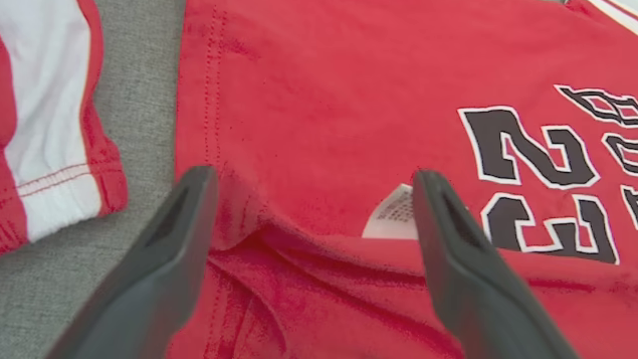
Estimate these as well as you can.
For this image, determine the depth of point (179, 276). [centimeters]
Its depth is about 8.2 centimeters.
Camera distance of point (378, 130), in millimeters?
Around 235 millimeters.
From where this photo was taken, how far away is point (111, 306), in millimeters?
It's roughly 72 millimeters from the lens.
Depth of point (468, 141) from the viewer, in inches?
Its depth is about 9.9 inches.
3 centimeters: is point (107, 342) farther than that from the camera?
Yep.
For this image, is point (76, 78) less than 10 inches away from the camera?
Yep.
